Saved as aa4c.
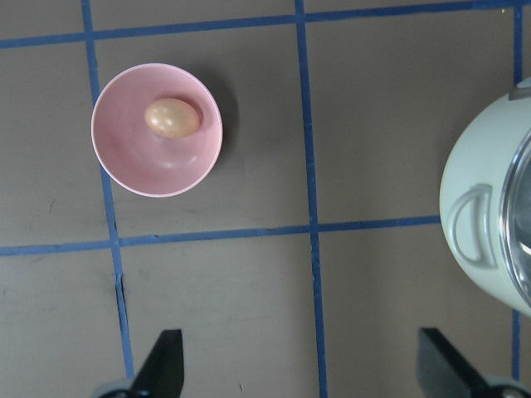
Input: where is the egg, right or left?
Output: Left.
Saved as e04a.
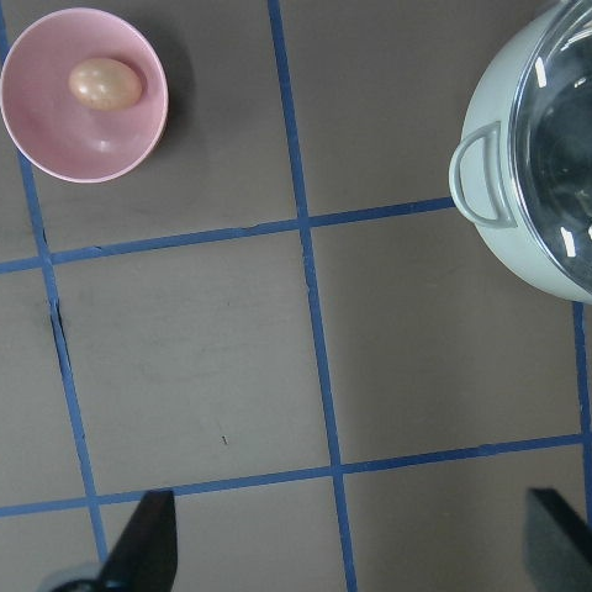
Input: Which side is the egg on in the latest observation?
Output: Left.
